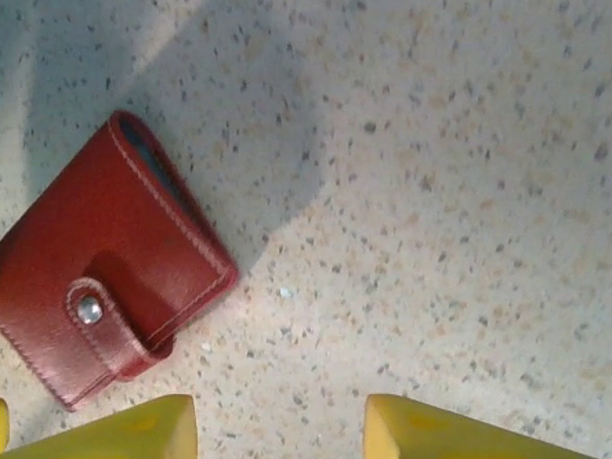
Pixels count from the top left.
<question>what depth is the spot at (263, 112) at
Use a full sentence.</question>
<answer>In camera coordinates, the spot at (263, 112) has a depth of 0.180m.</answer>
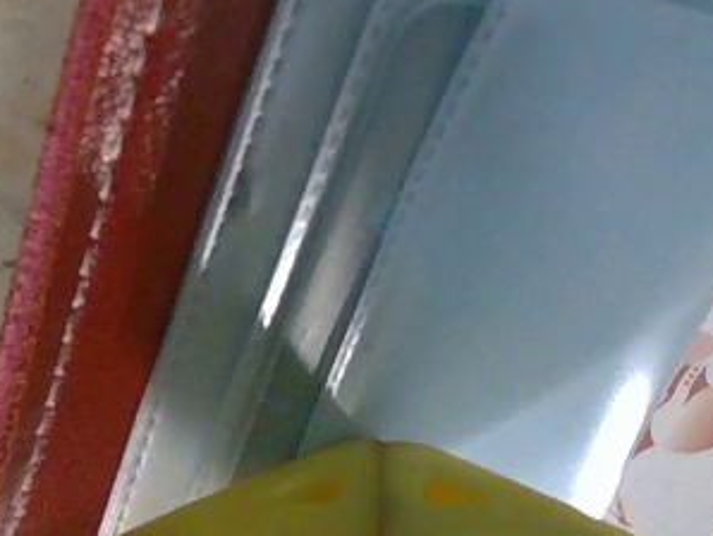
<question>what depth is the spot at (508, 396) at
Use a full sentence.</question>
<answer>In camera coordinates, the spot at (508, 396) has a depth of 0.100m.</answer>
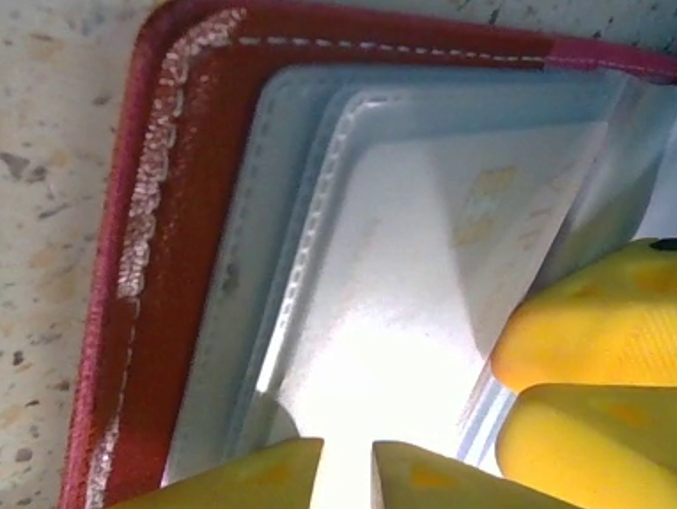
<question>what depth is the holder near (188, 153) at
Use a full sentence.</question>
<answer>In camera coordinates, the holder near (188, 153) has a depth of 0.061m.</answer>
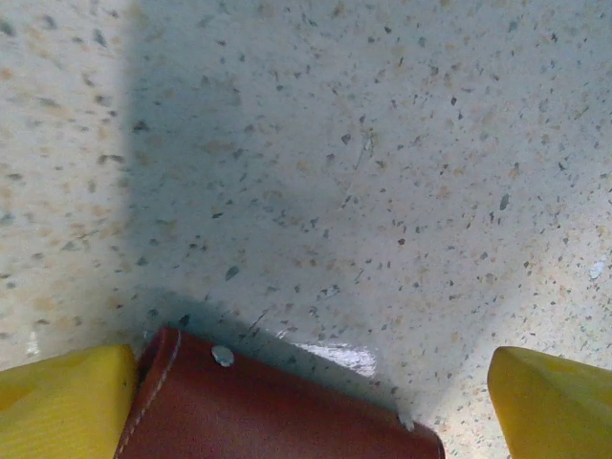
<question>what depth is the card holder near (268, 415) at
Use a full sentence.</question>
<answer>In camera coordinates, the card holder near (268, 415) has a depth of 0.100m.</answer>
